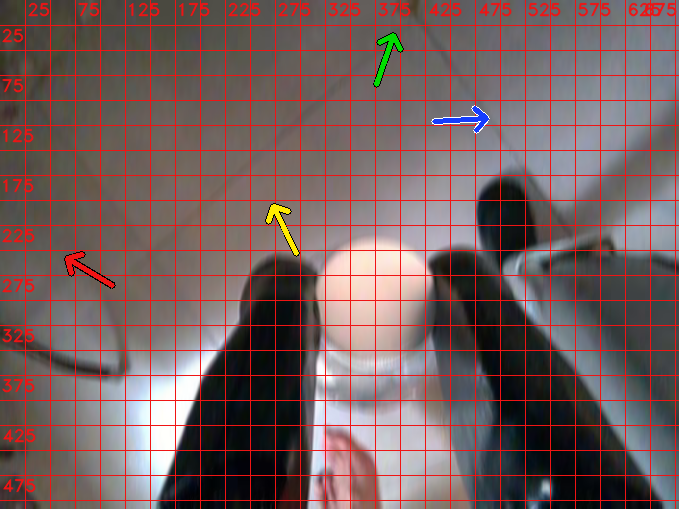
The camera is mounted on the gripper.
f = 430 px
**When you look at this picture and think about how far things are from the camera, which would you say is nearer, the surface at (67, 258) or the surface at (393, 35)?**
the surface at (393, 35)

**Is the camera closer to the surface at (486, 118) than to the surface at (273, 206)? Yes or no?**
yes

